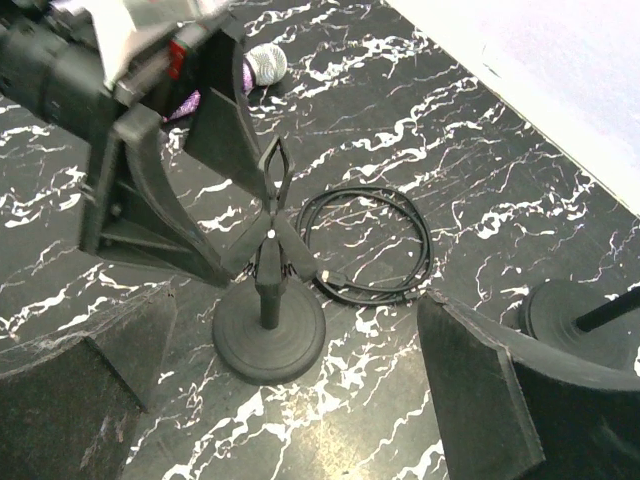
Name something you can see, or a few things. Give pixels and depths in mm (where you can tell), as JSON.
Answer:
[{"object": "post", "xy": [270, 300]}, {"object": "purple microphone", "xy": [262, 65], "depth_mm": 551}]

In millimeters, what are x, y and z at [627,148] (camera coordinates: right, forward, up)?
(392, 552, 117)

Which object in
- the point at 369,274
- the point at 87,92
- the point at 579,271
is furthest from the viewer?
the point at 579,271

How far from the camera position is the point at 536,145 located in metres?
0.594

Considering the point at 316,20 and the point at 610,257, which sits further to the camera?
the point at 316,20

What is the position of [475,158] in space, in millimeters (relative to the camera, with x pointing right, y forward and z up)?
(204, 570, 107)

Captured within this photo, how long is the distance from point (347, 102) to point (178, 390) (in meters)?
0.417

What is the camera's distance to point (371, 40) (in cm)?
66.4

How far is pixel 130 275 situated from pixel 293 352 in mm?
183

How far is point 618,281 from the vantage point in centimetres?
50.2

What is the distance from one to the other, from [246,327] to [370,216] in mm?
192

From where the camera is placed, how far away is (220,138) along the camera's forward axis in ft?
0.990

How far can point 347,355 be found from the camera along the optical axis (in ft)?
1.387

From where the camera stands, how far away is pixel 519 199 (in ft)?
1.787

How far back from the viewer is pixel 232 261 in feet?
0.752

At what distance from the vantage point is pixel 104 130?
21.3cm

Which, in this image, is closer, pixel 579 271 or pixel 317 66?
pixel 579 271

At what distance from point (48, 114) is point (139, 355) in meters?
0.175
